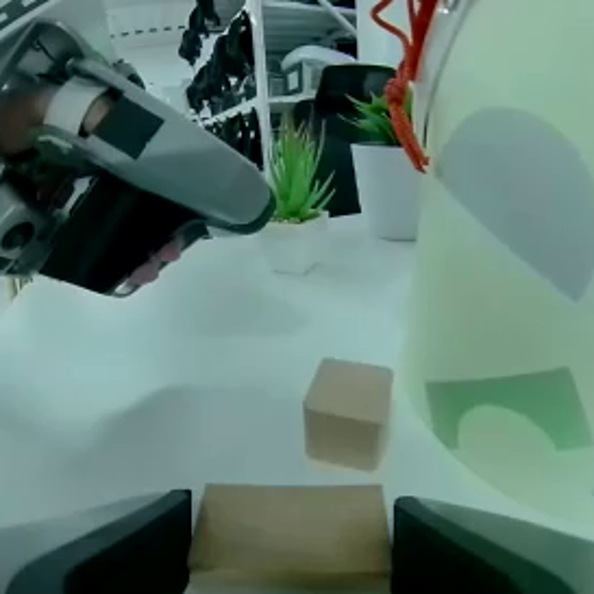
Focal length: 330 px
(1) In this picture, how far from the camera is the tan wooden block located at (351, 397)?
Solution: About 11.6 cm.
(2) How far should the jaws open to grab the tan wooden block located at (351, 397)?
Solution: About 2.8 cm.
